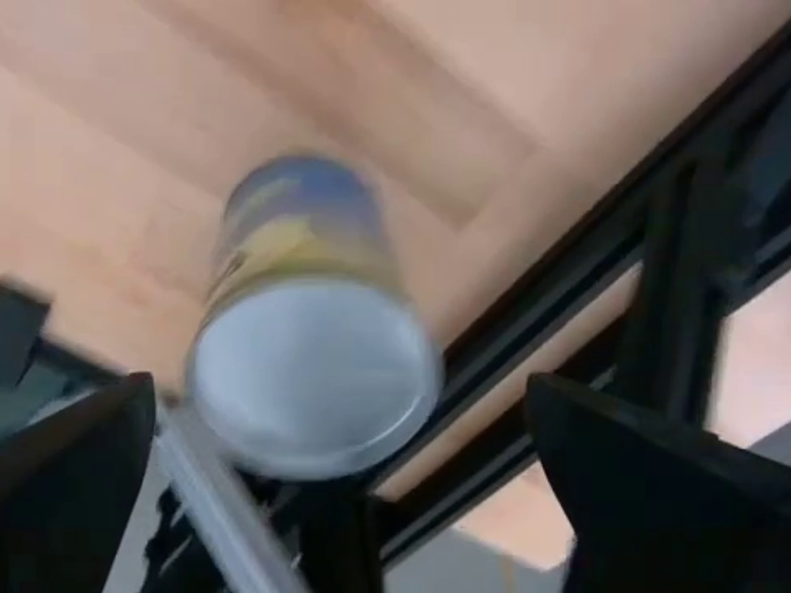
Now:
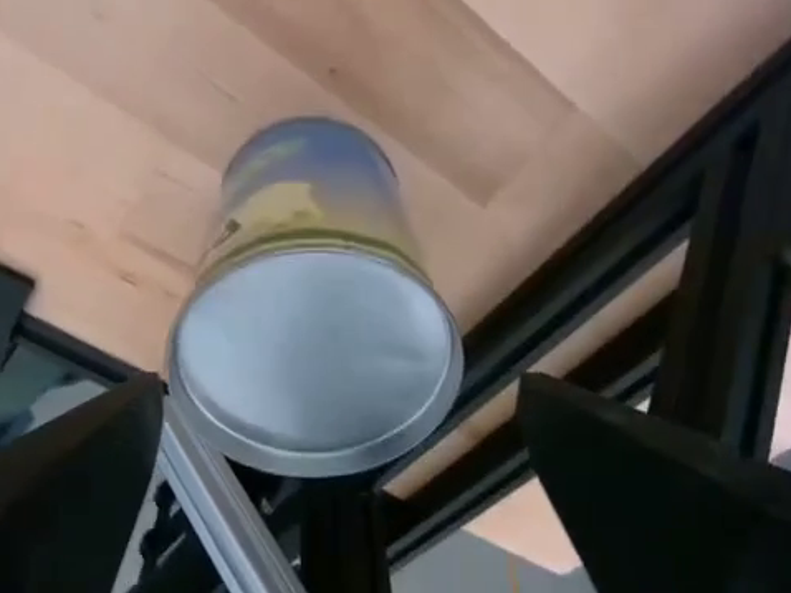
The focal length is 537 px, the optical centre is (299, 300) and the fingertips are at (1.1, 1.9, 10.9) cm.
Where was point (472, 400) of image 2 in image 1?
[455, 406]
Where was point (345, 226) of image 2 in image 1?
[338, 257]
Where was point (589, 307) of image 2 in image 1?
[557, 321]
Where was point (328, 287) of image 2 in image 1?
[323, 313]
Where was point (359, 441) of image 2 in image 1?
[351, 441]
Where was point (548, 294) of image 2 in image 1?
[520, 309]
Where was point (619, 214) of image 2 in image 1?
[582, 236]
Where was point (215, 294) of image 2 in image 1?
[227, 319]
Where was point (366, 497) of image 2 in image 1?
[360, 500]
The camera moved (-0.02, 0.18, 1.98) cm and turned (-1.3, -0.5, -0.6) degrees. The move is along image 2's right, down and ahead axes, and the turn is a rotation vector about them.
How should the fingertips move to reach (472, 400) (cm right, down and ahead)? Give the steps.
In image 1: (455, 406)
Lens distortion: small
Without the rotation = (455, 406) rotated by (1.3, 0.5, 0.6) degrees = (458, 395)
Parallax in x = 458 - 472 = -14 px
Pixels from centre = 458 - 299 = 159 px
Depth = (focal length × move right - pixels from centre × move ahead) / parallax = (537 × (-0.02) - 159 × 1.98) / (-14) = (-10.74 - 314.82) / (-14) = -325.56 / (-14) = 23.3 cm
Right of the camera = (x - centre x) × depth / focal length = (472 - 299) × 23.3 / 537 = 7.5 cm
Down from the camera = (y - centre y) × depth / focal length = (400 - 300) × 23.3 / 537 = 4.3 cm
Offset = (right, down, depth) - fingertips = (7.5, 4.3, 23.3) - (1.1, 1.9, 10.9) = (6.4, 2.4, 12.4) cm
Would closing now pinch that exact spot? no
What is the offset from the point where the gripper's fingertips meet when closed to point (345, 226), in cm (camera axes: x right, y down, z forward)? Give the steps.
In image 1: (338, 257)
Lens distortion: small
Without the rotation = (338, 257) rotated by (1.3, 0.5, 0.6) degrees = (343, 245)
Parallax in y = 245 - 226 = 19 px
Pixels from centre = 245 - 300 = -55 px
Depth = (focal length × move down - pixels from centre × move ahead) / parallax = (537 × 0.18 - (-55) × 1.98) / 19 = (96.66 - (-108.9)) / 19 = 205.56 / 19 = 10.8 cm
Right of the camera = (x - centre x) × depth / focal length = (345 - 299) × 10.8 / 537 = 0.9 cm
Down from the camera = (y - centre y) × depth / focal length = (226 - 300) × 10.8 / 537 = -1.5 cm
Offset = (right, down, depth) - fingertips = (0.9, -1.5, 10.8) - (1.1, 1.9, 10.9) = (-0.2, -3.4, -0.1) cm
Would closing now pinch that exact spot? no
